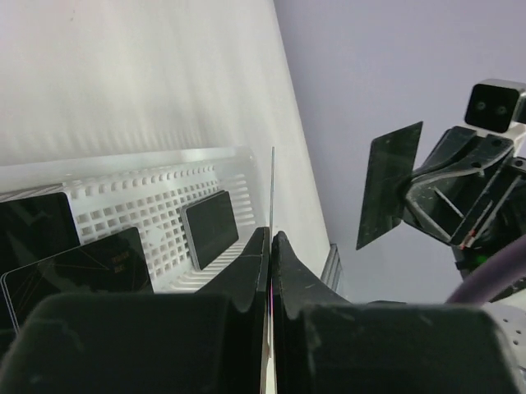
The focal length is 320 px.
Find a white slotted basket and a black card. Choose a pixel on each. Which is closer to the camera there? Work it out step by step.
White slotted basket: at (145, 199), depth ≈ 23.1 cm
Black card: at (108, 264), depth ≈ 18.8 cm
Compare the depths: 18.8 < 23.1
Closer to the camera: black card
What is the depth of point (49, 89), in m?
0.179
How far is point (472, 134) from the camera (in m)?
0.286
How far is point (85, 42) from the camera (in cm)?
20.7
